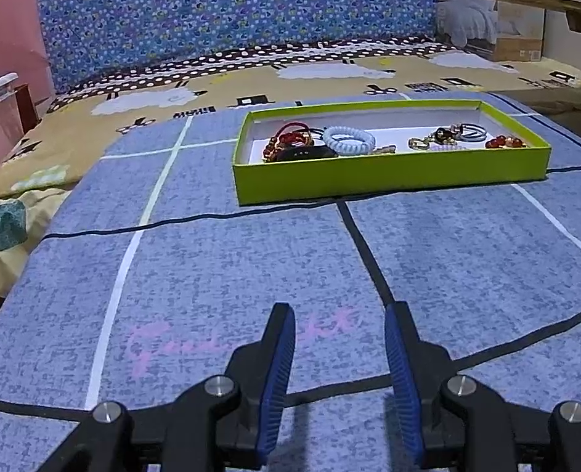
the spot at pixel 145,28 depth beyond the spot at pixel 293,384	42.4 inches
sensor-to-spot at pixel 148,48 distance	50.6 inches
estimated 3D distance, the spot at pixel 52,175 to the spot at pixel 511,183	26.2 inches
the spot at pixel 52,175 distance from lens	21.9 inches
